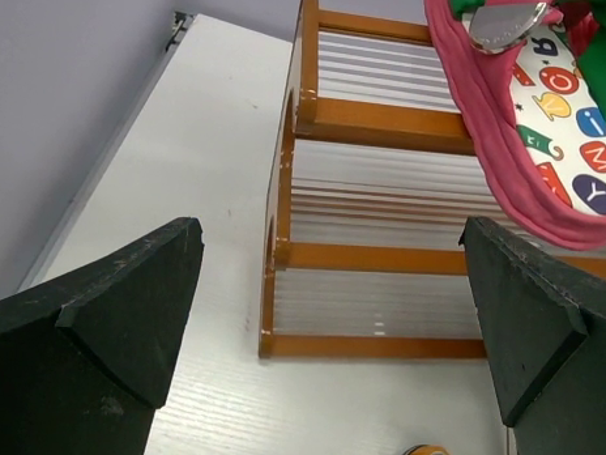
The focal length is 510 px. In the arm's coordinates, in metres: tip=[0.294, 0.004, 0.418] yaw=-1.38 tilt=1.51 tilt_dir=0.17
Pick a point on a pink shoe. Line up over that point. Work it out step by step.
Pink shoe: pixel (538, 103)
Where the gripper would land: (251, 434)
Offset right in the image ≈ 0.140 m
Offset up in the image ≈ 0.140 m
Image right, in the arm's axes = (cos(yaw), sin(yaw)) = (cos(-1.38), sin(-1.38)) = (0.190, -0.982)
Image up, in the arm's axes = (-sin(yaw), cos(yaw)) = (0.982, 0.190)
Move = offset right × image right + offset up × image up = 0.140 × (0.190, -0.982) + 0.140 × (0.982, 0.190) = (0.164, -0.111) m
Target = tip + move = (0.294, 0.004) + (0.164, -0.111) = (0.458, -0.107) m
Distance to move = √(0.164² + (-0.111)²) = 0.198 m
Lined up already (within 0.02 m)? 0.198 ≥ 0.02, so no
